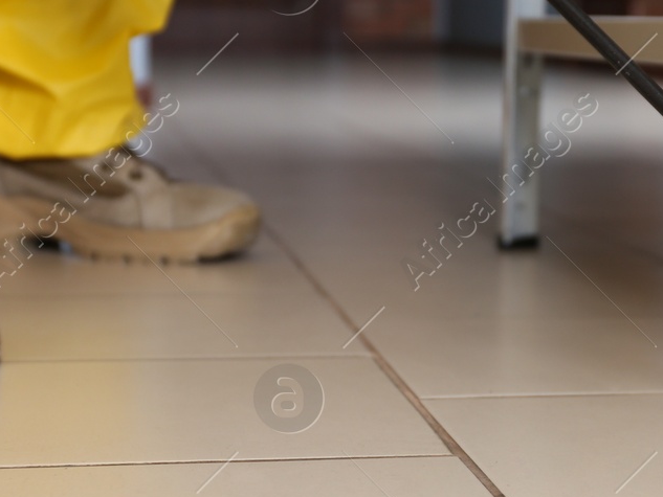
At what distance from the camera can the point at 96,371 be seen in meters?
1.04

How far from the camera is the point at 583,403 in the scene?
0.95m

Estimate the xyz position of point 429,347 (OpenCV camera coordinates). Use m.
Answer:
(0.07, 0.07, 1.12)

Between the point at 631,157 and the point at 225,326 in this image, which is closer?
the point at 225,326

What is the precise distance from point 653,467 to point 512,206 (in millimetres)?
799

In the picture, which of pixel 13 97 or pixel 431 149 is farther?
pixel 431 149

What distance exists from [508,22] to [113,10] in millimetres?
406

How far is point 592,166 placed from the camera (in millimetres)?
2416

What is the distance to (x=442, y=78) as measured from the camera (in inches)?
198

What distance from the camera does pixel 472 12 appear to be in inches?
298

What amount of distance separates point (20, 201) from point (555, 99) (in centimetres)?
281

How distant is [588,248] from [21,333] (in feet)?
2.17

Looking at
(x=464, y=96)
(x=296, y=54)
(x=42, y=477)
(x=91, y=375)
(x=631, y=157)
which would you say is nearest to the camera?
(x=42, y=477)

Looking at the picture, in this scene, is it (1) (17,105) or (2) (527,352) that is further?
(1) (17,105)

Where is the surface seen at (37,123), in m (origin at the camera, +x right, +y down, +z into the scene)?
(-0.28, -0.12, 1.53)

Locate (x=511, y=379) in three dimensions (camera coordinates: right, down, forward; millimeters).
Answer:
(119, 86, 1017)

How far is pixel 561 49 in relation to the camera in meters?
1.40

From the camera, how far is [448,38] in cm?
818

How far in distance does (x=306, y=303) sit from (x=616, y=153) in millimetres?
1448

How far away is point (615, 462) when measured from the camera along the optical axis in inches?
32.0

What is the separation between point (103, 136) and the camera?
1.55m

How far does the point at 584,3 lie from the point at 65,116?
185 inches

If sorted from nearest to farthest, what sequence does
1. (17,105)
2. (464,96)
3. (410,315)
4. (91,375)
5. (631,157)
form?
(91,375), (410,315), (17,105), (631,157), (464,96)
